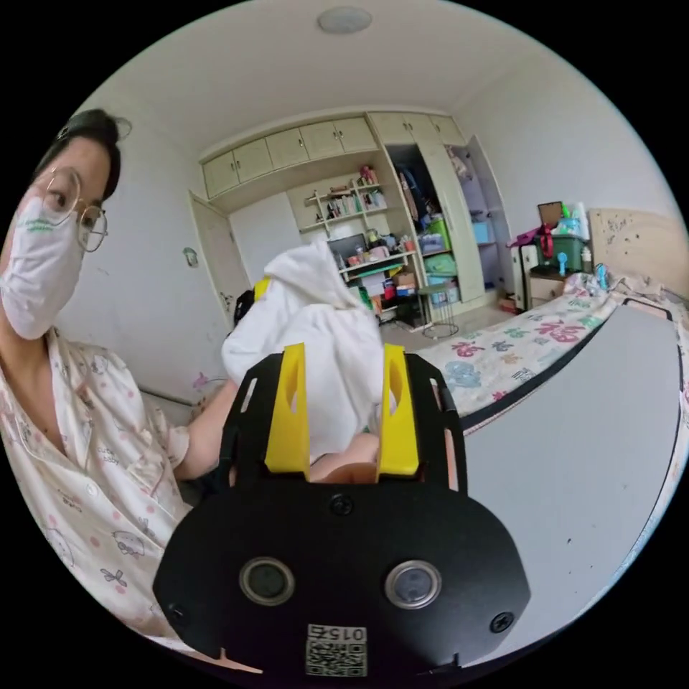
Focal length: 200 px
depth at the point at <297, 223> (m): 2.803
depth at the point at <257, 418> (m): 0.074
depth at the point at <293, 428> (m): 0.071
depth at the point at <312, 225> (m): 2.722
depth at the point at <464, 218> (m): 2.283
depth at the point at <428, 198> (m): 2.335
